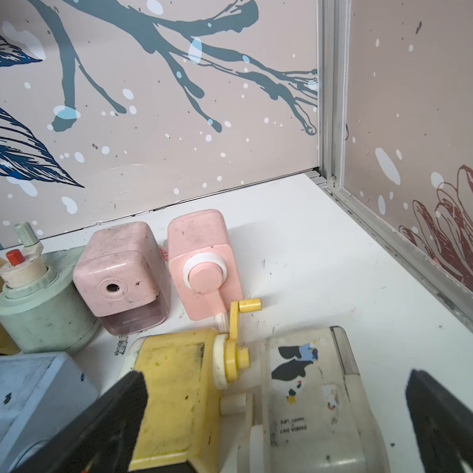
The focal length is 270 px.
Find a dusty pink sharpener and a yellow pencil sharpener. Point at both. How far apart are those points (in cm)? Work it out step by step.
Dusty pink sharpener: at (201, 255), depth ≈ 21.7 cm
Yellow pencil sharpener: at (190, 363), depth ≈ 17.7 cm
Offset in the image plane ≈ 6.3 cm
Depth offset = 21.7 − 17.7 = 4.0 cm
Straight-line distance = √(offset in the image plane² + depth offset²) = √(6.3² + 4.0²) = 7.5 cm
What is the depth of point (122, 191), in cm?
45.1
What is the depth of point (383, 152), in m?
0.398
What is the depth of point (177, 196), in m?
0.484
